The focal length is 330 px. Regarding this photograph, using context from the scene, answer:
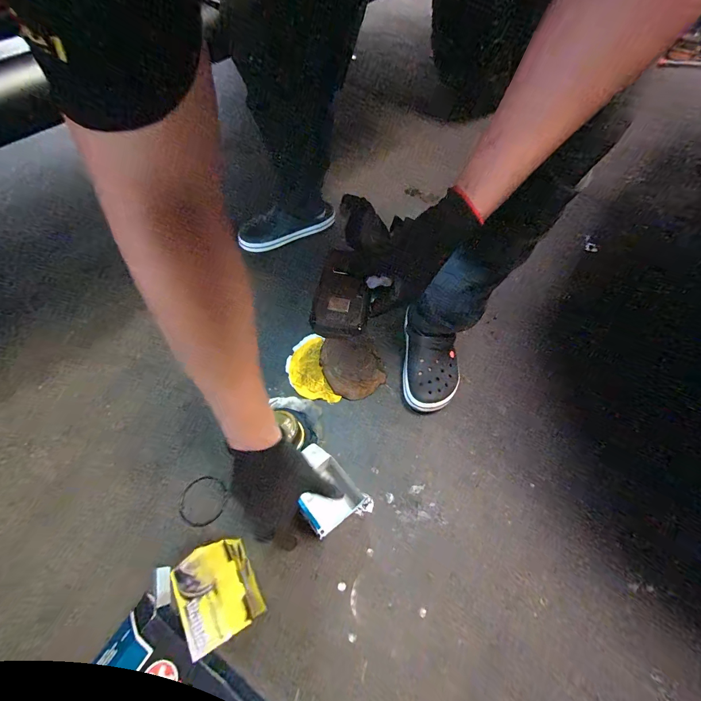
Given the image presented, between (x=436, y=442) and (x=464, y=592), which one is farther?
(x=436, y=442)

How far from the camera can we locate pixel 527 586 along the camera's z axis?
59.3cm

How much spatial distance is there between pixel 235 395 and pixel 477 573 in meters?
0.562

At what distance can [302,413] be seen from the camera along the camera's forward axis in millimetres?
719

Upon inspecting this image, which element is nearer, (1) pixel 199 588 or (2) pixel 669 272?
(1) pixel 199 588

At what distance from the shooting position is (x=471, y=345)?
89.1 centimetres

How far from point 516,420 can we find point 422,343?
0.906 feet

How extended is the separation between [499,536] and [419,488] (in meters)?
0.167

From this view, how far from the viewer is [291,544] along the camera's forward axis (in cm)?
46.0

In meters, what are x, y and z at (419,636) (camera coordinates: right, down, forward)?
(0.114, 0.470, 0.550)

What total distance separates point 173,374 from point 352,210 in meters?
0.596

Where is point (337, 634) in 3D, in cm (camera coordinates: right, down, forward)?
(-2.1, 46.4, 54.7)

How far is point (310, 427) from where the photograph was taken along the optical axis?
0.696m

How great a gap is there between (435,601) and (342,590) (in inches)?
6.31

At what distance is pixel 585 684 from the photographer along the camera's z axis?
52.1cm

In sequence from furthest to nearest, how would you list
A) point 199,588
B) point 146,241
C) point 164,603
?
point 164,603
point 199,588
point 146,241

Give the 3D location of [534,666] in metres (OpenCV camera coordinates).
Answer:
(0.293, 0.504, 0.533)

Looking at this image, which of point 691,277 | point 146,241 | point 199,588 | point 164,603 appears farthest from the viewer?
point 691,277

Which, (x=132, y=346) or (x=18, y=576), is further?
(x=132, y=346)

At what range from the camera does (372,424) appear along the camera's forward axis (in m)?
0.733

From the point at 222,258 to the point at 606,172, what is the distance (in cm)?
102.8

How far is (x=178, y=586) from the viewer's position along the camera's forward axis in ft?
1.623

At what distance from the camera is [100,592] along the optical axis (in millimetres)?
565
